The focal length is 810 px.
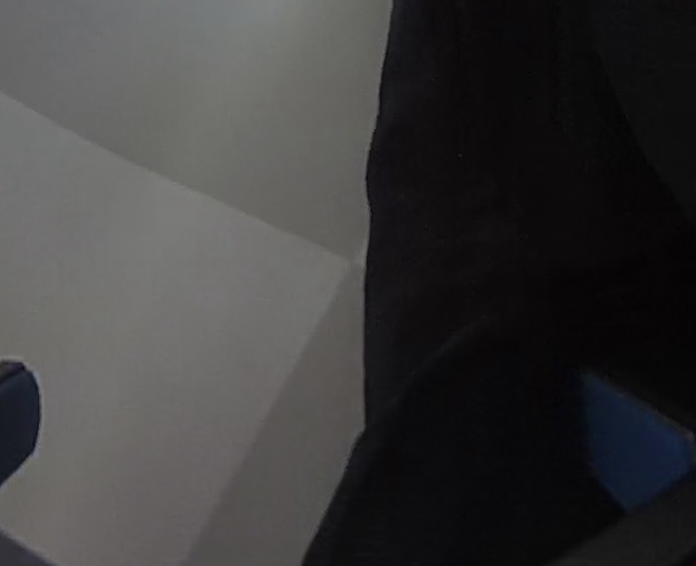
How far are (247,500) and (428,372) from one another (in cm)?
5.4

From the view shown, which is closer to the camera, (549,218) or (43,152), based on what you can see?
(549,218)

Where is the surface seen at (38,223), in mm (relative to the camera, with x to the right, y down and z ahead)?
(-79, -14, 196)

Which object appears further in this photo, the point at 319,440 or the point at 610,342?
the point at 319,440

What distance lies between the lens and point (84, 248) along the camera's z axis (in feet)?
0.642

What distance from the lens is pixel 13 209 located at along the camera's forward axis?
19.7 centimetres

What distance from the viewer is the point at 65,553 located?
0.580 feet

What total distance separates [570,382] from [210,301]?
0.085 meters

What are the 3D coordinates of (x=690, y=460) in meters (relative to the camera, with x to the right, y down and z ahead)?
(0.045, 0.024, 0.098)

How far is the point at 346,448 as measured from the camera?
0.169 meters

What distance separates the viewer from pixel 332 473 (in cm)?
16.8

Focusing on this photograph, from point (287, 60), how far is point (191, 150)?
0.034 m

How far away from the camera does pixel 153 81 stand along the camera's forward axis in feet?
0.682

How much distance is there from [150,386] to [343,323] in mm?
48

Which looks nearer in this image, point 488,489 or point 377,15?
point 488,489

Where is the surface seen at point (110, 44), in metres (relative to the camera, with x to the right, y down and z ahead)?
(-0.066, -0.065, 0.210)

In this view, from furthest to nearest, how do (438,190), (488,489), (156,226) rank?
(156,226) > (438,190) > (488,489)

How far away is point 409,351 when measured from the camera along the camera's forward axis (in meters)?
0.148

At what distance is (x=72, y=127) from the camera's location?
0.668 feet

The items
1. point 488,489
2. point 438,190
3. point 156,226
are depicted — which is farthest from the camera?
point 156,226

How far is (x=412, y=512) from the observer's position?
13.8 centimetres

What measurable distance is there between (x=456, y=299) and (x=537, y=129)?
44mm

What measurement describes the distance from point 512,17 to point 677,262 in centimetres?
7.0
